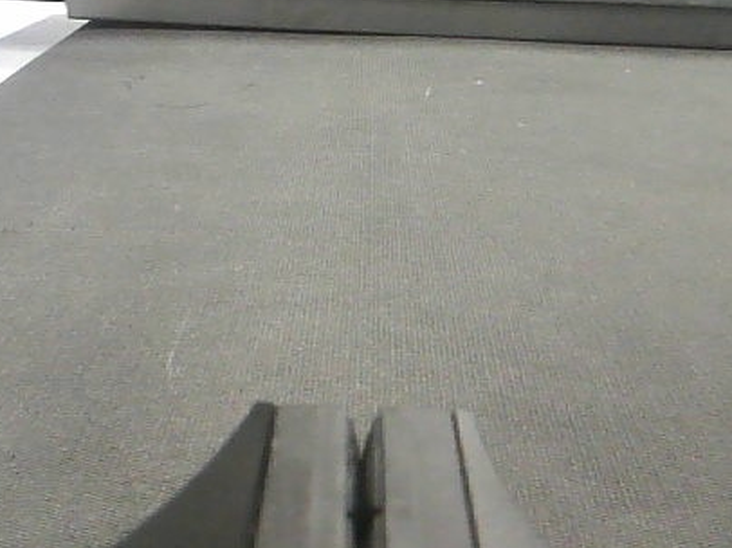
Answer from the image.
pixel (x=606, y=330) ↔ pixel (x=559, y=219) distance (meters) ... 0.136
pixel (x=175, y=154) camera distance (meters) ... 0.621
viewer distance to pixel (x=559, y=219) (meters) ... 0.544
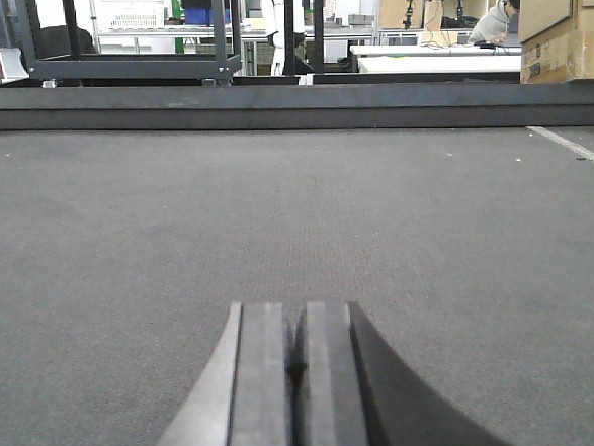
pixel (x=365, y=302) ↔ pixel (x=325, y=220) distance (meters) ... 0.163
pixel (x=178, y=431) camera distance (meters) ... 0.077
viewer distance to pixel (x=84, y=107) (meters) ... 0.967
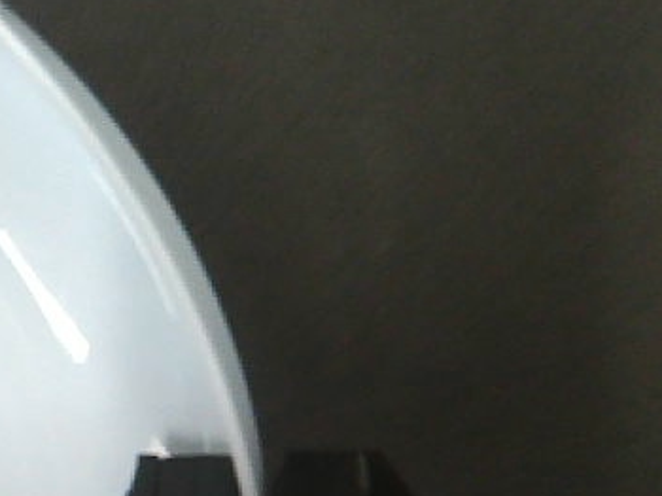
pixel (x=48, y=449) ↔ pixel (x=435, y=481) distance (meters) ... 0.124
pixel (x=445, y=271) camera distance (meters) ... 0.250
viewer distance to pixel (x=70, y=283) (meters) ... 0.129
